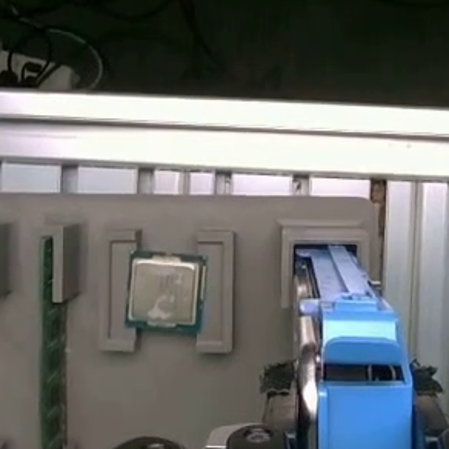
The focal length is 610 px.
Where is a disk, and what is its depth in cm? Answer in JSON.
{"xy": [357, 394], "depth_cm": 13.3}
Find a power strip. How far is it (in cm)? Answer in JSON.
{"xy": [5, 62], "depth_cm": 111.0}
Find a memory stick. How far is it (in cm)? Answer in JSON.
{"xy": [51, 357], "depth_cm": 28.4}
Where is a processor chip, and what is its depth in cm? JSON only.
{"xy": [168, 291], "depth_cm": 29.0}
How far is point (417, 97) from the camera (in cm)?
113.5
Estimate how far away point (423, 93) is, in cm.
113.5
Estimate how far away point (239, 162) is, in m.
0.31
